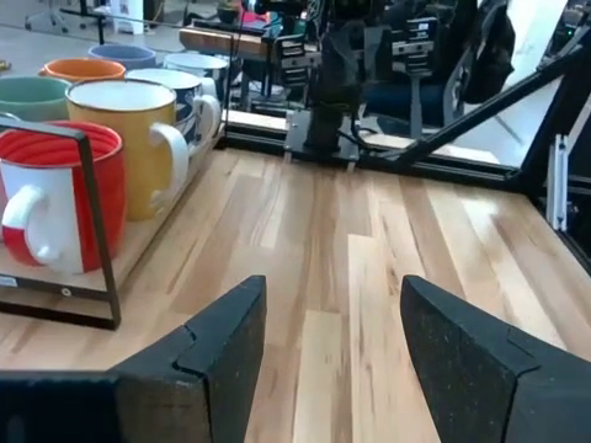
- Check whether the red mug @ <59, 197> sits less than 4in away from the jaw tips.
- No.
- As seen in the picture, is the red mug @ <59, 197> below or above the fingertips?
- Above.
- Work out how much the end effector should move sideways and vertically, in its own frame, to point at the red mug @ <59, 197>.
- Left by 7.0in and down by 0.8in.
